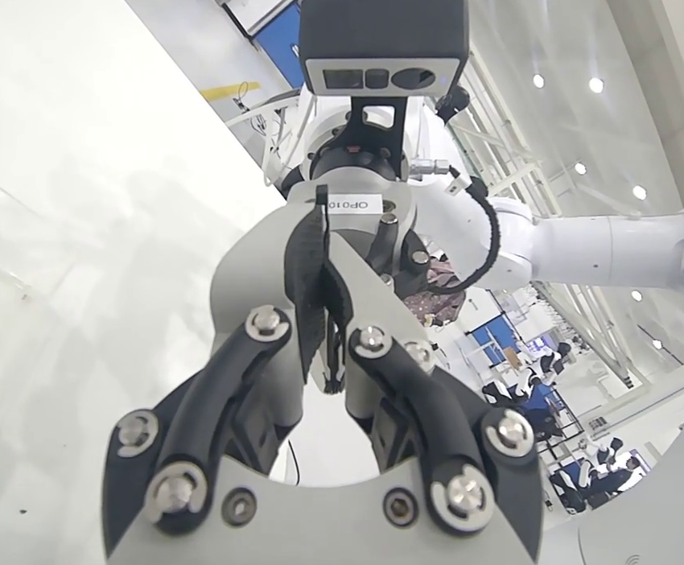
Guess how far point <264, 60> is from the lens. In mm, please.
4269 millimetres

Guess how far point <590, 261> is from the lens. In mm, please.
439 millimetres

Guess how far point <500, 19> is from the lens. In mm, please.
4237 millimetres

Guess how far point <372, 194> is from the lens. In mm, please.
215 millimetres

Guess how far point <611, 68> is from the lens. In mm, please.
3964 millimetres

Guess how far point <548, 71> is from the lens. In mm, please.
4404 millimetres

